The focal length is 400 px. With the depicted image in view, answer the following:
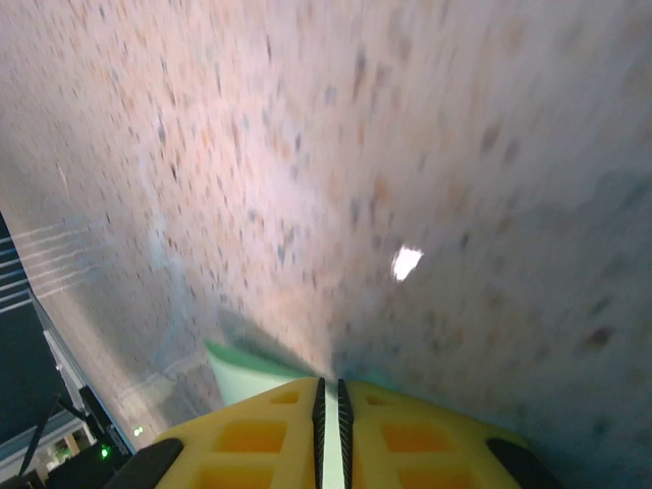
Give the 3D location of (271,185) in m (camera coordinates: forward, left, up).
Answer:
(0.086, 0.012, 0.014)

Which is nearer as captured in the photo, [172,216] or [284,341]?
[284,341]

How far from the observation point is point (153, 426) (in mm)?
281

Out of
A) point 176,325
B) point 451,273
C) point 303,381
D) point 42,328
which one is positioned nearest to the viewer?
point 451,273

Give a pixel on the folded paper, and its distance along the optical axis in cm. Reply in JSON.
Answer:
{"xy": [237, 365], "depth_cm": 12.7}

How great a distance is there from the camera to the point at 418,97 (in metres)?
0.056

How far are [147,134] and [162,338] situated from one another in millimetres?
104

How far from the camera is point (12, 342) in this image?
24.48 inches

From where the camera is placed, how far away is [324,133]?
0.070 metres

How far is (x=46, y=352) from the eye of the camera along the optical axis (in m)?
0.671

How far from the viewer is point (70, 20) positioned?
13.1 cm

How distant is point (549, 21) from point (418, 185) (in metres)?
0.026

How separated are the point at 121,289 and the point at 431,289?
0.191 metres

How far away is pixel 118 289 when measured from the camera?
21.2 cm

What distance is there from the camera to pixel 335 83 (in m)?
0.065

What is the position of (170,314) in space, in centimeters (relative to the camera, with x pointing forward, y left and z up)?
(16.5, 6.5, -2.7)

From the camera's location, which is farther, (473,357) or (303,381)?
(303,381)

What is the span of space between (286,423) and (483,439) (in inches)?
1.26
